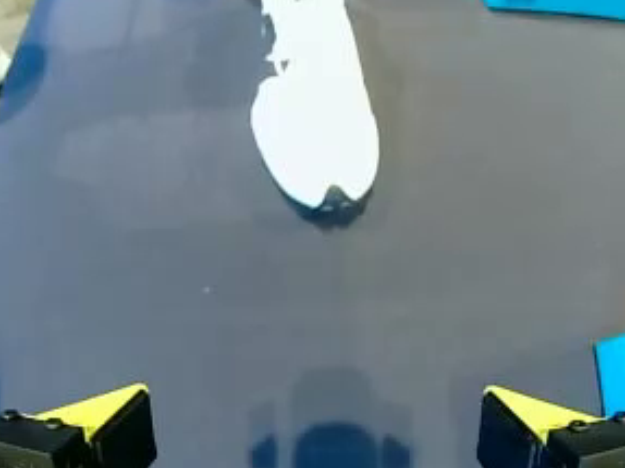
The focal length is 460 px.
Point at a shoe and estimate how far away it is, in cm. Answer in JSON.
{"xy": [314, 127], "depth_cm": 35.9}
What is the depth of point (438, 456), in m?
0.334
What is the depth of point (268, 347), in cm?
37.2
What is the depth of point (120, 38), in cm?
50.3
